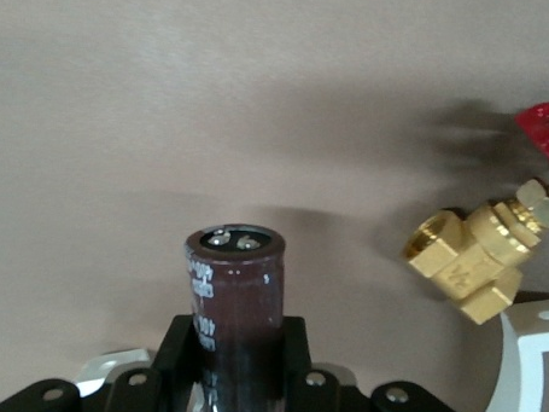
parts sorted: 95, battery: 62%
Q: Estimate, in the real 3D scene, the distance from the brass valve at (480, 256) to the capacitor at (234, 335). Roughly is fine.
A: 0.09 meters.
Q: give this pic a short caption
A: gripper by a brown cylinder and a brass fitting
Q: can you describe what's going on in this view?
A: a dark brown cylinder with white printing stands upright at the bottom, by the black gripper parts. to the right there's a shiny brass fitting, with a bit of something red above it and a white curved part below. the background is a plain greyish-beige surface with soft shadows.
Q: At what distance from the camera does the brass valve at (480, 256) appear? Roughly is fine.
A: 0.16 meters.
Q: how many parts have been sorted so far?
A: 95 parts have been sorted so far.
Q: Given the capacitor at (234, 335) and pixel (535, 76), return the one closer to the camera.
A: The capacitor at (234, 335).
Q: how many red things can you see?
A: just one
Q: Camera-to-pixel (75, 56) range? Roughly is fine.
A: 0.19 meters.
